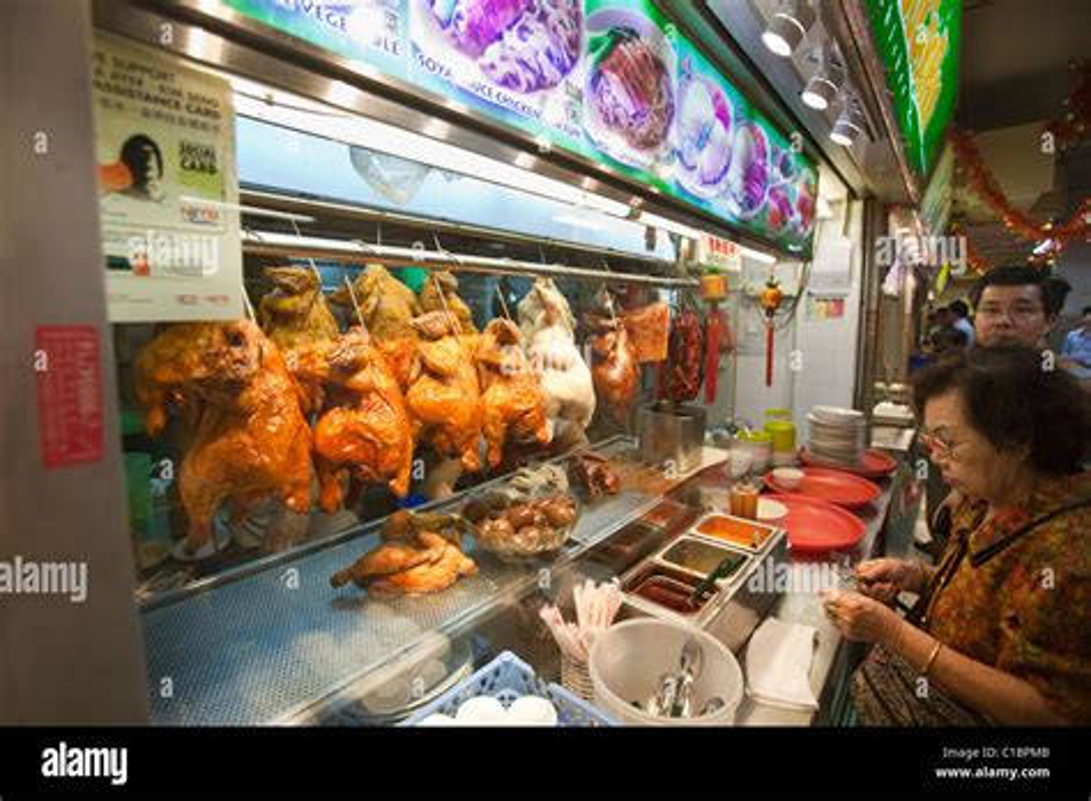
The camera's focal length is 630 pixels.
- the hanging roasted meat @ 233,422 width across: 0.207 m
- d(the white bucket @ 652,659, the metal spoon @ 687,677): 0.071 m
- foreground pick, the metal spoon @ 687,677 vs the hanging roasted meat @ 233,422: the hanging roasted meat
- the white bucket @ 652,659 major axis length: 0.254 m
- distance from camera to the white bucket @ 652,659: 1.078 m
